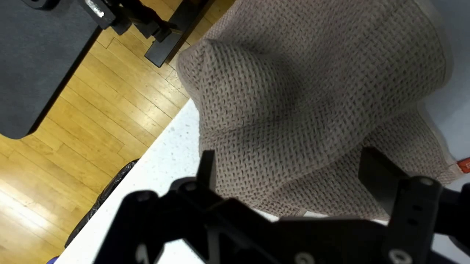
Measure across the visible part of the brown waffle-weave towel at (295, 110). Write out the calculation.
Actual size ≈ 20.3 cm
Edge pixels: (198, 110), (425, 110)
Size in the image = 425 - 198 = 227 px
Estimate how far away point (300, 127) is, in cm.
19.3
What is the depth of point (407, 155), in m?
0.239
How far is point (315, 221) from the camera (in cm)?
9.2
